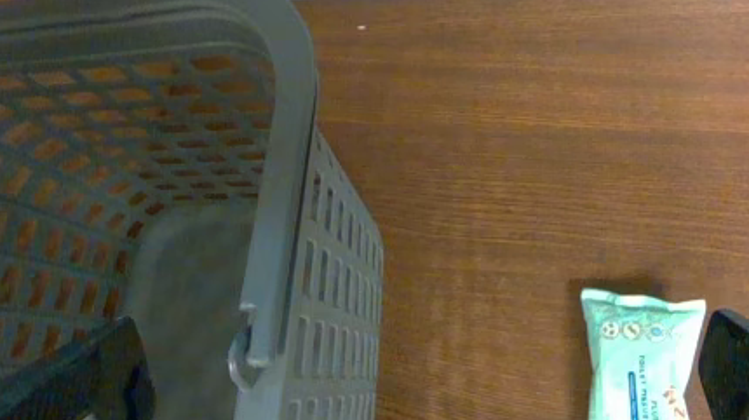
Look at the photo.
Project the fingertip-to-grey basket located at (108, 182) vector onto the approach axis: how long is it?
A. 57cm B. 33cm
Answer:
B
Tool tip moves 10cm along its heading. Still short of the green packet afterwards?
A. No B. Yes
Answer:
B
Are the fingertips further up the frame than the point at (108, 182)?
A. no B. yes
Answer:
A
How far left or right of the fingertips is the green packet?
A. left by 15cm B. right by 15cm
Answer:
B
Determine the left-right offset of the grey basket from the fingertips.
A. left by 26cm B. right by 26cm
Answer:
A
